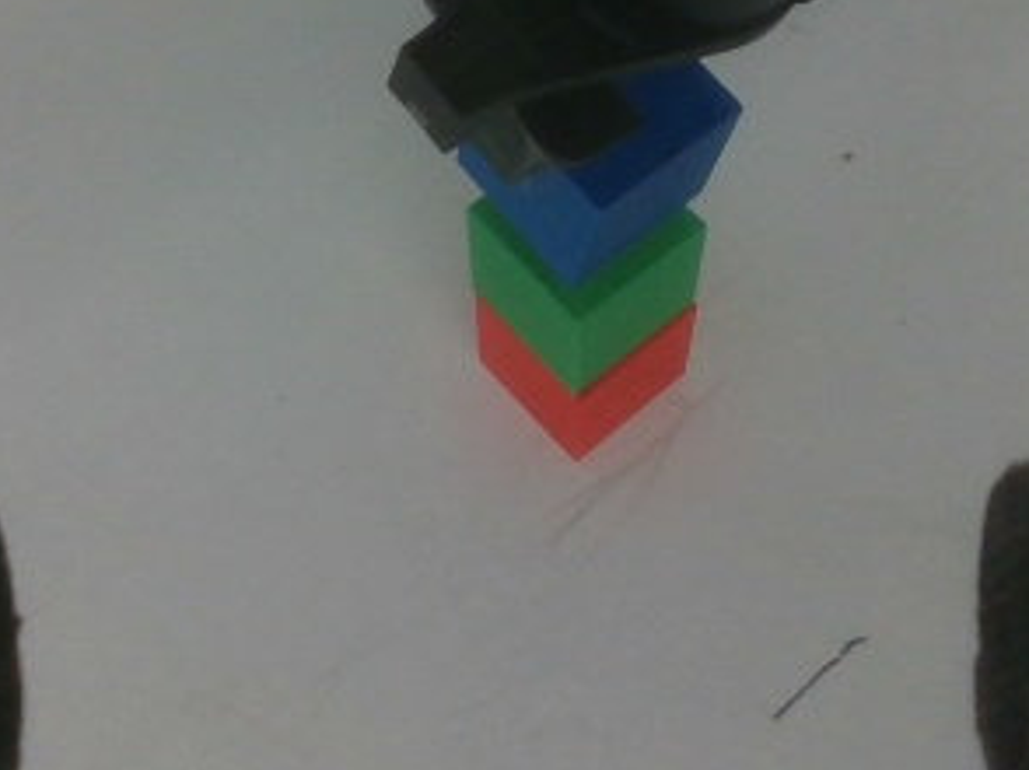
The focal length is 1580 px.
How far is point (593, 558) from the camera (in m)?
0.510
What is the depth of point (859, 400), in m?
0.532
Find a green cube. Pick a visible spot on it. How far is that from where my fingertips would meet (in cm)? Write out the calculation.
Where the fingertips would meet: at (525, 588), depth: about 11.9 cm
Green cube: at (586, 323), depth: about 43.5 cm
Forward = object depth - fingertip depth = 43.5 - 11.9 = 31.6 cm
Right of the fingertips: about 2.7 cm
Down from the fingertips: about 0.3 cm
Straight-line distance = sqrt(forward^2 + right^2 + down^2) = sqrt(31.6^2 + 2.7^2 + 0.3^2) = 31.7 cm
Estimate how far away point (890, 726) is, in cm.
47.4
